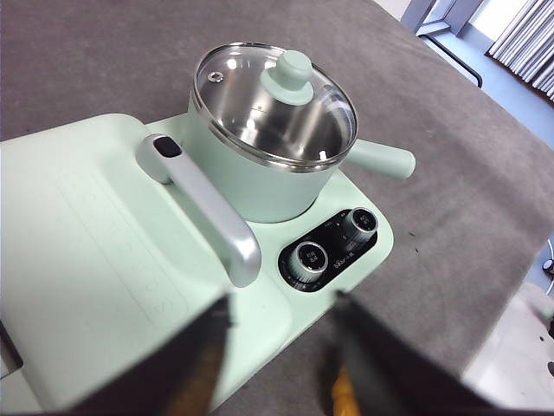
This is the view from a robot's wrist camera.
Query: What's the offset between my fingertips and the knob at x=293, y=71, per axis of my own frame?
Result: Right by 0.008 m / up by 0.063 m / forward by 0.240 m
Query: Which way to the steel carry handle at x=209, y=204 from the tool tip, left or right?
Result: Left
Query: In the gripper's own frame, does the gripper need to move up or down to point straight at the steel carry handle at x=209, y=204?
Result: Down
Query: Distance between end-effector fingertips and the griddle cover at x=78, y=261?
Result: 0.206 m
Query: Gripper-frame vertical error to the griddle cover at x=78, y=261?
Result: Down by 0.059 m
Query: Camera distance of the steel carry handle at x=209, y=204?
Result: 0.291 m
